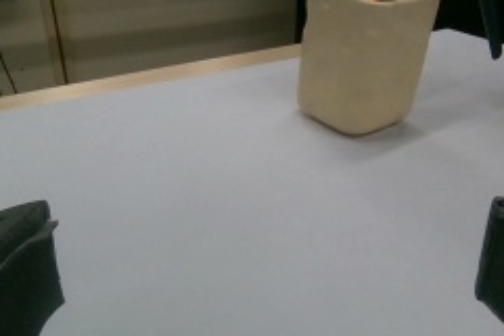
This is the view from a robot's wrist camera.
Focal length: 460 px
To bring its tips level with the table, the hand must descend 11.1 cm.
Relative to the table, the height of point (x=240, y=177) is 0.0 cm.
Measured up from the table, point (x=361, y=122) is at 1.7 cm.
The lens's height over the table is 18.2 cm.
